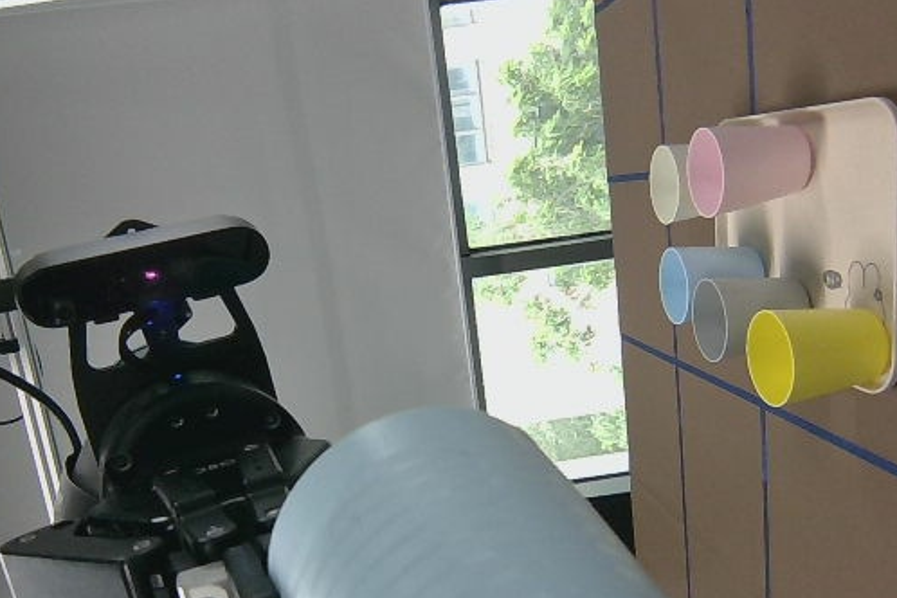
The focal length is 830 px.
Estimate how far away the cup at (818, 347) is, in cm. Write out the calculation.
Actual size ≈ 6.5 cm
Edge pixels: (817, 310), (820, 395)
Size in pixels = √((820 - 817)² + (395 - 310)²) = 85 px
Depth = focal length · actual size / size in pixels = 830 · 6.5 / 85 = 63.5 cm
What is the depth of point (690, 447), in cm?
110.7
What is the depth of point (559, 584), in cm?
13.1
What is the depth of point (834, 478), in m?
0.75
